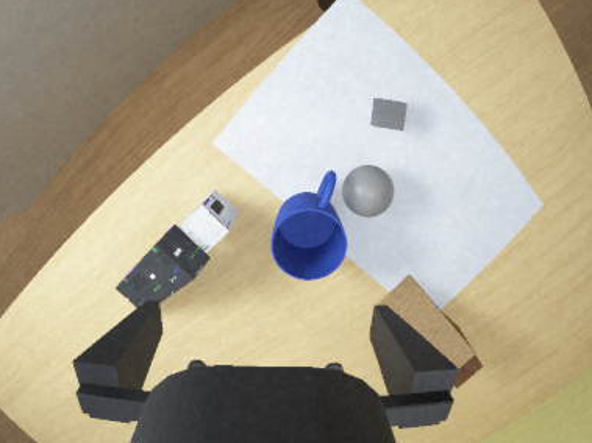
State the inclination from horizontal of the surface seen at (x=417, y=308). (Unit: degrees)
about 48°

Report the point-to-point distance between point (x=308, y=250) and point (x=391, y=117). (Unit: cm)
about 21.1 cm

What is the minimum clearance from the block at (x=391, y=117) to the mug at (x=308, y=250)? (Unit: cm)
about 7.6 cm

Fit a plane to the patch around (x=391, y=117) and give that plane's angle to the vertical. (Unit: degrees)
about 90°

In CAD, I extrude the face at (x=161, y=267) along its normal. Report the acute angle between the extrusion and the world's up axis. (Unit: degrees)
about 29°

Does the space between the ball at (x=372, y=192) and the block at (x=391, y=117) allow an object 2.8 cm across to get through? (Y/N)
Y

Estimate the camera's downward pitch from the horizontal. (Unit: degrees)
about 72°

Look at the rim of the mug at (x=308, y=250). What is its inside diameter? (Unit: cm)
about 8.4 cm

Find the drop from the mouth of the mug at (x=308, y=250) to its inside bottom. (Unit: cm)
about 9.2 cm

